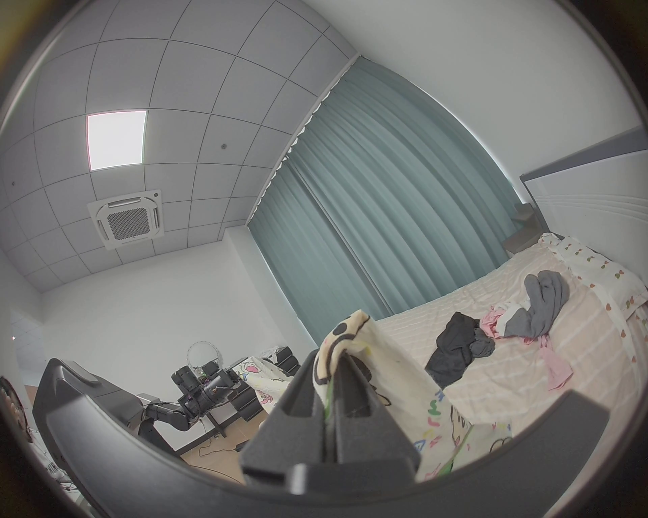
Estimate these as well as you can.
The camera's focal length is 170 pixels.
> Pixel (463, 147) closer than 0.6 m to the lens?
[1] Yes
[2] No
[2]
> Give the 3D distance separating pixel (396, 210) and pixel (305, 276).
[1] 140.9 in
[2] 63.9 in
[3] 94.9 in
[2]
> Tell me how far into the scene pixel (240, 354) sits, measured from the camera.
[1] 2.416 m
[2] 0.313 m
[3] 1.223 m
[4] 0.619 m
[1]
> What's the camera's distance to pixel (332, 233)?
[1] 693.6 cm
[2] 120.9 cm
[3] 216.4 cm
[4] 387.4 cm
[3]
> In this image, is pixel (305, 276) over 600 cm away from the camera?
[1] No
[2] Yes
[1]
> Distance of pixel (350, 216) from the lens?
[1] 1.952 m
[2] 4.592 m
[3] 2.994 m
[1]
